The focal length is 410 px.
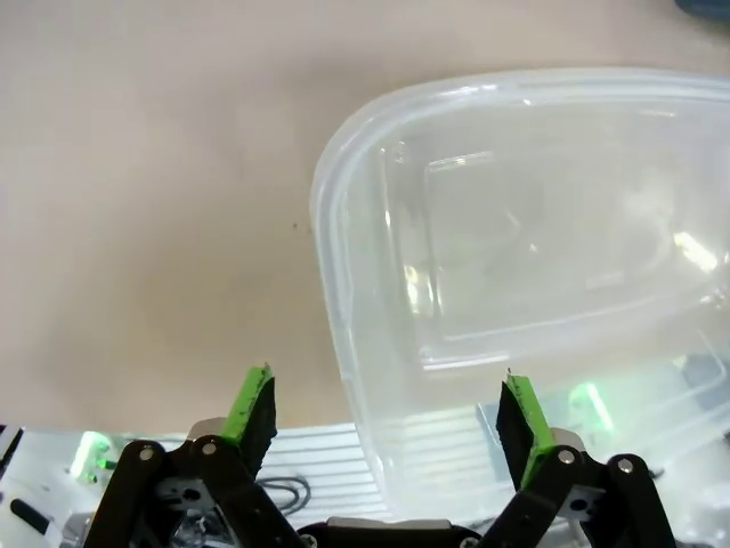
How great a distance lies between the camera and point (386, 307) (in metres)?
0.244

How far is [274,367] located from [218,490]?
18.0cm

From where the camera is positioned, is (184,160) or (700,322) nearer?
(184,160)

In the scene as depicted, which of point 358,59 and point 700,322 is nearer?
point 358,59

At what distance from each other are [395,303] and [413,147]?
91 millimetres

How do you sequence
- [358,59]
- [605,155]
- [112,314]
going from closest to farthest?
[358,59], [605,155], [112,314]

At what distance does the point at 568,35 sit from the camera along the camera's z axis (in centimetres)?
17.1

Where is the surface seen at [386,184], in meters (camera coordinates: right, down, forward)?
(0.011, -0.049, 0.208)

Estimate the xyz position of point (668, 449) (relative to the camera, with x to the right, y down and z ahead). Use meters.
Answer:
(0.317, 0.176, 0.323)

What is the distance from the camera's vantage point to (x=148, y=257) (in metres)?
0.221

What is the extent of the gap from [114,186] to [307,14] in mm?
138

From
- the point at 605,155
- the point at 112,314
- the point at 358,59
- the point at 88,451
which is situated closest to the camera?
the point at 358,59

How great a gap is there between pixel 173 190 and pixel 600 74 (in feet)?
0.788

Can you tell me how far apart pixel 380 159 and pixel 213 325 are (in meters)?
0.142

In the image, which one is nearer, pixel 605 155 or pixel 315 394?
pixel 605 155

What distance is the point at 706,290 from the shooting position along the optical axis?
251 millimetres

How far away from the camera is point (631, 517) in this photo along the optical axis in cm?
7.2

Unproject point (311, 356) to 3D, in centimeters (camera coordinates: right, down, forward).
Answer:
(-3.4, 4.9, 26.0)

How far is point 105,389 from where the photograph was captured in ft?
0.889

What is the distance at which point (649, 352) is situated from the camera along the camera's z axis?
0.275 m

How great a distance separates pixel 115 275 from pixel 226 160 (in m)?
0.106

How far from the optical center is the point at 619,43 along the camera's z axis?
171mm

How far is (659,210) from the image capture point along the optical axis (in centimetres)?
21.9
